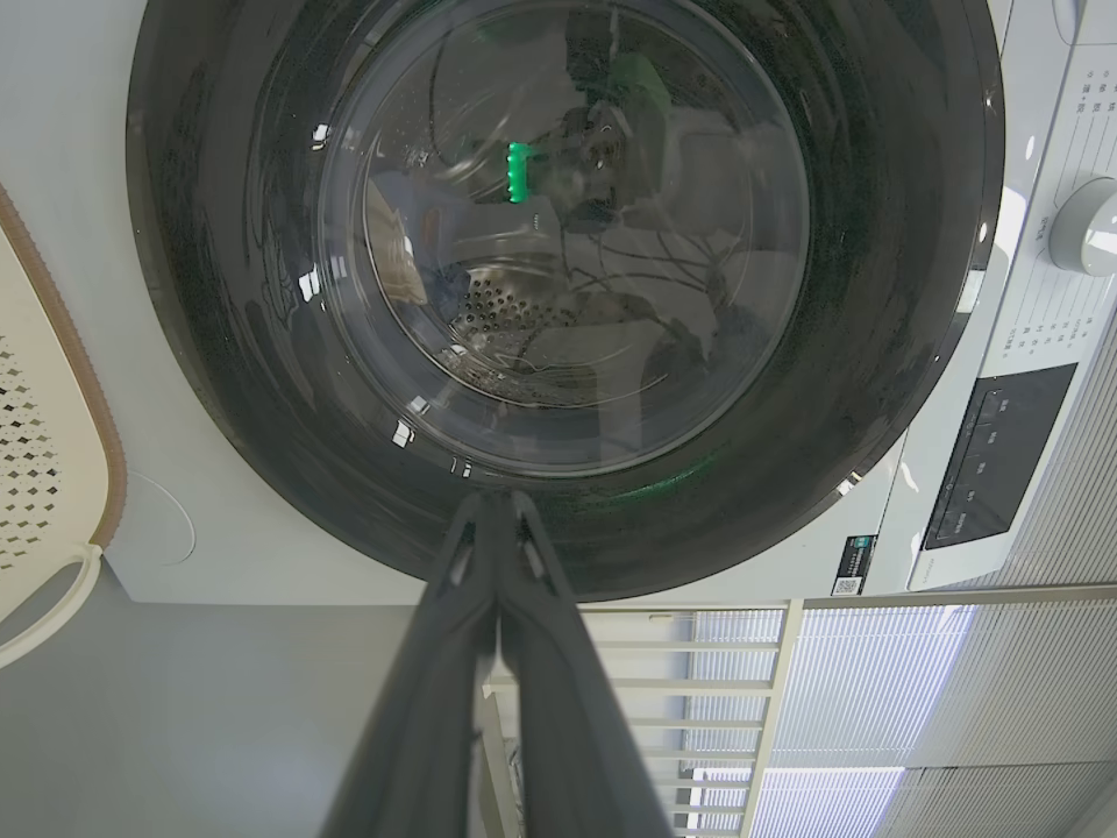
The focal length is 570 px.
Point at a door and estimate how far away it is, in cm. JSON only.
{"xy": [234, 292], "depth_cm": 33.0}
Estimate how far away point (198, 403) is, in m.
0.412
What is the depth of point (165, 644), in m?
0.613
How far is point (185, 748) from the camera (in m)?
0.635
